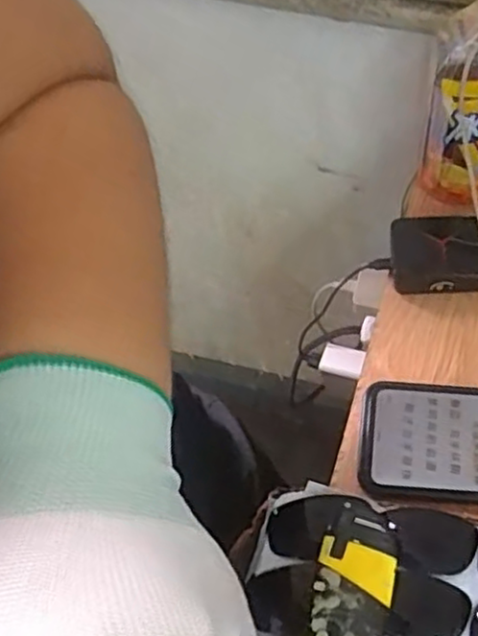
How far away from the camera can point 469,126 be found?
0.49 meters

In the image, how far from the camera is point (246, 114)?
0.73 meters

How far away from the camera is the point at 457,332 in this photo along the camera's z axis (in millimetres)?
507

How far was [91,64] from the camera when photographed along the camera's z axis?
32.8cm

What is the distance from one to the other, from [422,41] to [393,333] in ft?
0.82

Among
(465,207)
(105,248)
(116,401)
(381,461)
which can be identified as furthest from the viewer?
(465,207)

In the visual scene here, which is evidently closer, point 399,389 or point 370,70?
point 399,389

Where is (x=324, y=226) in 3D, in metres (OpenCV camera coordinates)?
(0.107, -0.112, 0.837)

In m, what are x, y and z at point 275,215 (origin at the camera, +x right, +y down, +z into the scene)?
(0.049, -0.127, 0.855)

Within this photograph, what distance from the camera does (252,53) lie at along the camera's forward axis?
65.4 centimetres

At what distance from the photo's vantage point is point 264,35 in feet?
2.07

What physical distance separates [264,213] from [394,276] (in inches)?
14.03

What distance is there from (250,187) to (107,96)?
1.674ft

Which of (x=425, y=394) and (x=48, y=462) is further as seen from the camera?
(x=425, y=394)

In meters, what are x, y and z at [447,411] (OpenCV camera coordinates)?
(0.146, 0.065, 0.463)

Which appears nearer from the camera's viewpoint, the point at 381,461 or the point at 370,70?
the point at 381,461

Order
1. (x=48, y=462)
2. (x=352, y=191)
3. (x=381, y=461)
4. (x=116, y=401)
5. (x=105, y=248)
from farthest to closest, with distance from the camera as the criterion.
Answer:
1. (x=352, y=191)
2. (x=381, y=461)
3. (x=105, y=248)
4. (x=116, y=401)
5. (x=48, y=462)

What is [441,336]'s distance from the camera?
0.51m

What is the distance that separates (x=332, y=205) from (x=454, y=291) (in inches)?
11.73

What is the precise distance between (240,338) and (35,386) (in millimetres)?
939

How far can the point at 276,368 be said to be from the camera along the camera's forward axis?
1.20 m

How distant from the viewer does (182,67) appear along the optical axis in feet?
2.31

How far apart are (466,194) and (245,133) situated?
289 millimetres
